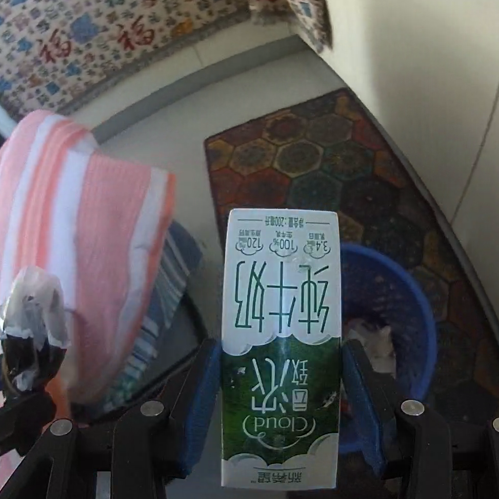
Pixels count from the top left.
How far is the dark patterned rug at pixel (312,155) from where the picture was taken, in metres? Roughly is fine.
Somewhere near 0.77 m.
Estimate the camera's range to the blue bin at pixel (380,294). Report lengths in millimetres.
I'd estimate 418 mm.
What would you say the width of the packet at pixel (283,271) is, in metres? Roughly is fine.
About 0.04 m, judging by the image.
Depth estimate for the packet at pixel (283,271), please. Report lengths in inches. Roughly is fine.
Depth: 5 in.
